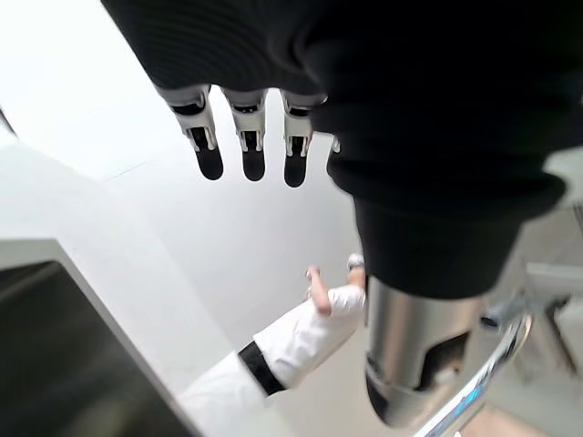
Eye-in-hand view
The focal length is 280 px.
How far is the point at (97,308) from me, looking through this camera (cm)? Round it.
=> Around 33 centimeters.
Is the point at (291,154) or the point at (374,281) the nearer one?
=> The point at (374,281).
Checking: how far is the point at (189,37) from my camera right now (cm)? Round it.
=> Around 7 centimeters.
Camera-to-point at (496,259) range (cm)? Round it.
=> Around 5 centimeters.
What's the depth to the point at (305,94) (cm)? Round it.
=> Around 10 centimeters.
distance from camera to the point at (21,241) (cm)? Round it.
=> Around 27 centimeters.
